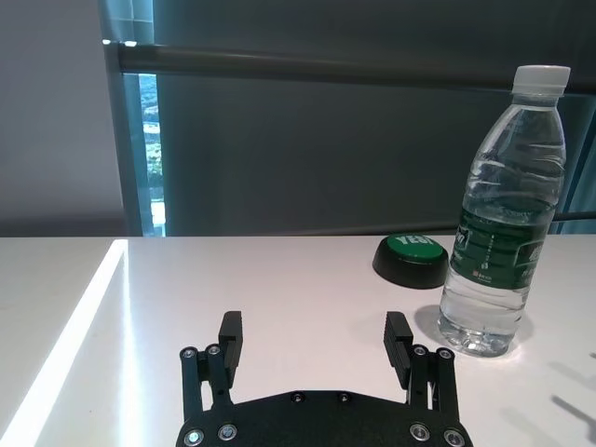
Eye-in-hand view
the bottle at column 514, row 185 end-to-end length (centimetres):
22.4
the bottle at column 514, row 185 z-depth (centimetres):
25.5
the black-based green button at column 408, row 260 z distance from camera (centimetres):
40.2
